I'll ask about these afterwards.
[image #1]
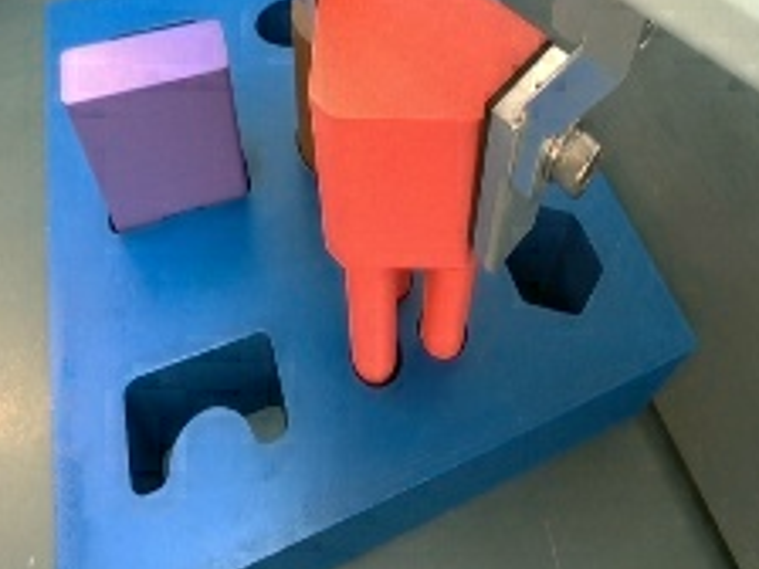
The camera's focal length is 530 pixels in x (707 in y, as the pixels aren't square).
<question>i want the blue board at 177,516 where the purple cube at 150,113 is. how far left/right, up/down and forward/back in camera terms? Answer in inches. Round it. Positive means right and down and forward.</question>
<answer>(-1, -4, 1)</answer>
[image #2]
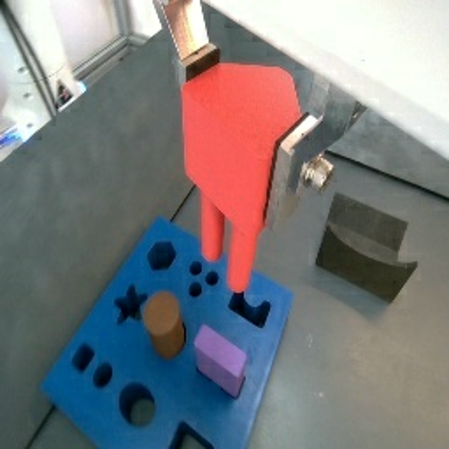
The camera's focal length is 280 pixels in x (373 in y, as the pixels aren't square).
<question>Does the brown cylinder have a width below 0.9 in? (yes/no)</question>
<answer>no</answer>
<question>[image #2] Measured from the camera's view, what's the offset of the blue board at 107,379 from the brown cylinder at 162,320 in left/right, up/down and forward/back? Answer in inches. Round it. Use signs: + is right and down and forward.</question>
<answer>(-3, 3, 2)</answer>
